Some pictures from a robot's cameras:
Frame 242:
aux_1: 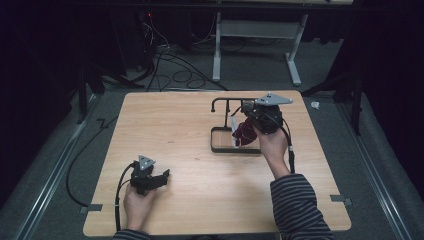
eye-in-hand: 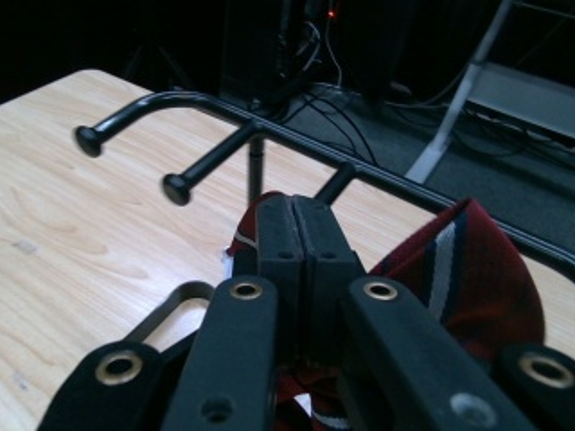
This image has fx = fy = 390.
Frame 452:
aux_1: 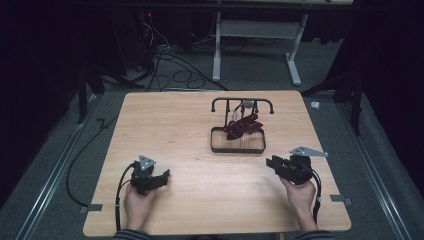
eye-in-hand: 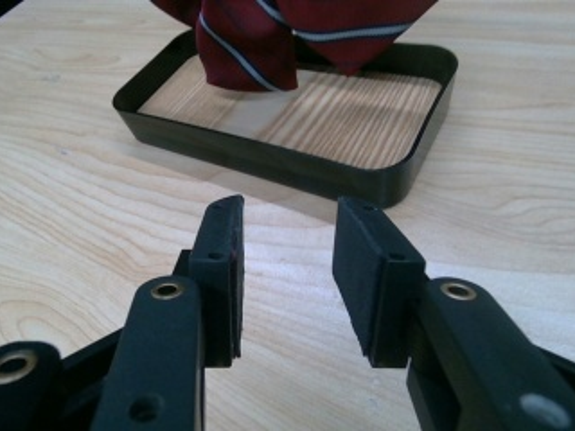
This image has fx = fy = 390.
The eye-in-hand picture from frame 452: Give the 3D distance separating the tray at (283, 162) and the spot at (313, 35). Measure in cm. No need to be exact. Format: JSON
{"estimate_cm": 7}
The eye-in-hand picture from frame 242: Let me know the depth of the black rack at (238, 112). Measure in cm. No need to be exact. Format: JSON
{"estimate_cm": 17}
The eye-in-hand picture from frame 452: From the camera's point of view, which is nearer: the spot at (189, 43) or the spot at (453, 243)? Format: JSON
{"estimate": "spot at (453, 243)"}
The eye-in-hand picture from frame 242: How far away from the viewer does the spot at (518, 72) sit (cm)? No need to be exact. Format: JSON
{"estimate_cm": 138}
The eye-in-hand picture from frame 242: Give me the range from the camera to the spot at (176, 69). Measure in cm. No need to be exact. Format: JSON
{"estimate_cm": 149}
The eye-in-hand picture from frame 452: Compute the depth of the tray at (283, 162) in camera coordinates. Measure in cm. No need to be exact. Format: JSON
{"estimate_cm": 20}
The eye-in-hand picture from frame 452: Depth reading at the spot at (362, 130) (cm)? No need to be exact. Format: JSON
{"estimate_cm": 22}
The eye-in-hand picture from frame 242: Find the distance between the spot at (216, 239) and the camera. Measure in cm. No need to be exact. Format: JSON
{"estimate_cm": 36}
